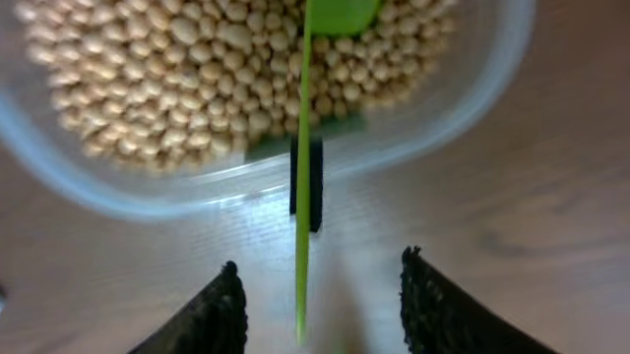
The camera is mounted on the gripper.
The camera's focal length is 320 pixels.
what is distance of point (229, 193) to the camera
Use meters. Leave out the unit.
0.12

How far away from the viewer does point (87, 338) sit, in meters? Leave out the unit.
0.26

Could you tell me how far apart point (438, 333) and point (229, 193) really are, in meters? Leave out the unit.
0.08

